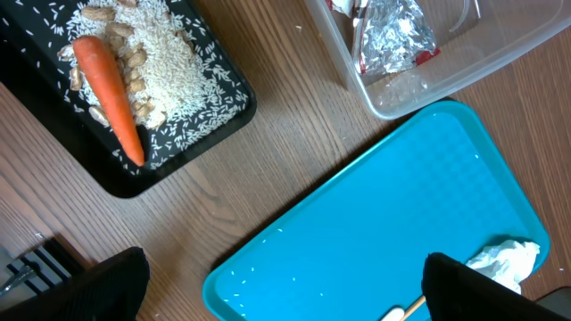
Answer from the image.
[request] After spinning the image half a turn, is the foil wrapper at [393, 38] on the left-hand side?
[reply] yes
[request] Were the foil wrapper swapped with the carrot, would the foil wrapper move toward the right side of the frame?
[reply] no
